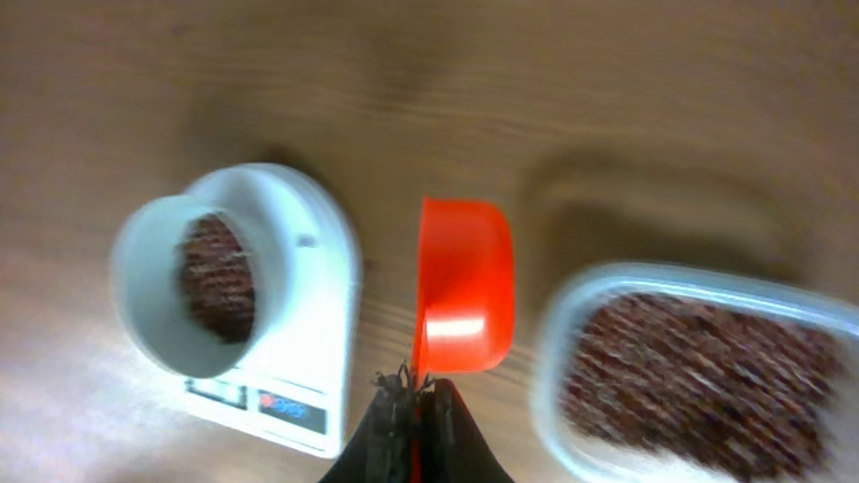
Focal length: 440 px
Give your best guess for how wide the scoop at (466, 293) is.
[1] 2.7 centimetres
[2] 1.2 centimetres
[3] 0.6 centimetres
[1]

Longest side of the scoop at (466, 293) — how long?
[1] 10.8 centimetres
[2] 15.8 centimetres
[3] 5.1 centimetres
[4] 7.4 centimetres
[3]

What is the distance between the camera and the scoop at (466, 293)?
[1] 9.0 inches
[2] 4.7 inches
[2]

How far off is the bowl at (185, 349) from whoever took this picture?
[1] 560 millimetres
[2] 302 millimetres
[2]

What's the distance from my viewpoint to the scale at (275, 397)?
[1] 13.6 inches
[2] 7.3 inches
[1]

